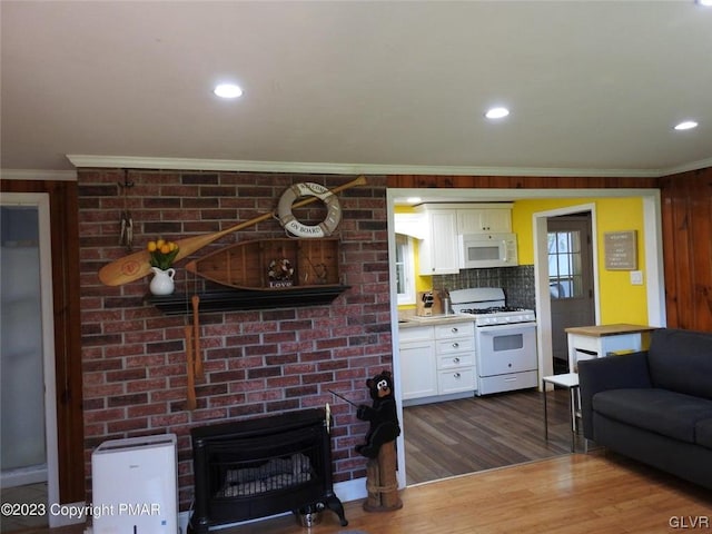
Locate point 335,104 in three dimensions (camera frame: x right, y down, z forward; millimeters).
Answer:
(-87, -688, 2053)

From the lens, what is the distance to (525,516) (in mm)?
2877

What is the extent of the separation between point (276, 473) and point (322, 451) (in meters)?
0.29

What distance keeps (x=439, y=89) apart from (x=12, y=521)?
3.71m

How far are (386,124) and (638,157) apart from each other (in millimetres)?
2218

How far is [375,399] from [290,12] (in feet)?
7.67

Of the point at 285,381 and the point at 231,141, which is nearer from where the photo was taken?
the point at 231,141

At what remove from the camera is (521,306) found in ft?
19.2

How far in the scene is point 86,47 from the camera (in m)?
1.47

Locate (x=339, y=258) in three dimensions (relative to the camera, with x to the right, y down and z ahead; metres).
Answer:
(-0.11, -0.06, 3.22)

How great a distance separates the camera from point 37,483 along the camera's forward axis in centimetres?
379

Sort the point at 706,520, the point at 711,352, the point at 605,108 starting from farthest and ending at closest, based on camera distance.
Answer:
the point at 711,352 > the point at 706,520 > the point at 605,108

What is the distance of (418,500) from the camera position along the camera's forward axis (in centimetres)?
317

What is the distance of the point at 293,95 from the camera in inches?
76.0

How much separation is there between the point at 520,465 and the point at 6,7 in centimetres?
381

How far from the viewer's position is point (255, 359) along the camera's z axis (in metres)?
3.05

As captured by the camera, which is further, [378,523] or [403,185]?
[403,185]

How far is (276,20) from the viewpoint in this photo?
1.36 m

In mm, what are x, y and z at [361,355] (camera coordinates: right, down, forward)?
(34, 598, 3283)

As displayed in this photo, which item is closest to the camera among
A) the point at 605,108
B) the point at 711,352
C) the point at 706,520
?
the point at 605,108

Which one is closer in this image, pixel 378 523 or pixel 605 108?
pixel 605 108

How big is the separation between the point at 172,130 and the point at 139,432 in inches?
68.5

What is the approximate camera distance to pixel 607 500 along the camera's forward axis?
304 centimetres
